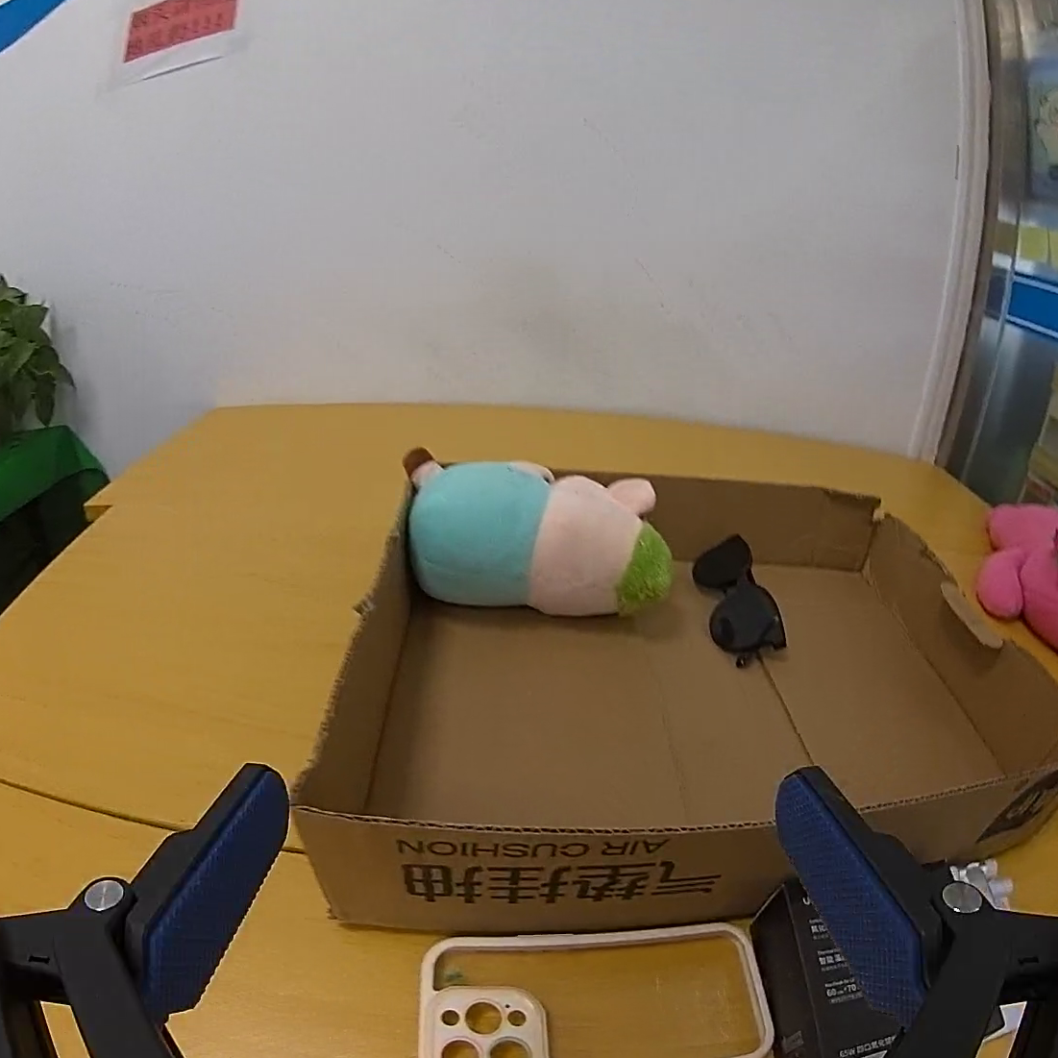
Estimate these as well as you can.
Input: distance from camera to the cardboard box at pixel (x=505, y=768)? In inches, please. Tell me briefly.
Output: I'd estimate 12.0 inches.
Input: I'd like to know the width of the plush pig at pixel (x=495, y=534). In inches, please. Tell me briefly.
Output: It's about 3.8 inches across.
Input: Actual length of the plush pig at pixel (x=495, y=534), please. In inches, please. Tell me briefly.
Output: 6.8 inches, roughly.
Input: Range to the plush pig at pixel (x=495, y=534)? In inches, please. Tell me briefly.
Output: The camera is 14.7 inches from the plush pig at pixel (x=495, y=534).
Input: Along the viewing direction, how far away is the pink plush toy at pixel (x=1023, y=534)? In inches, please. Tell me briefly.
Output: I'd say 21.2 inches.
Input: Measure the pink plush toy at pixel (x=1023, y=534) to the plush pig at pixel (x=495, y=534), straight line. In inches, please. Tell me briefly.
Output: 25.6 inches
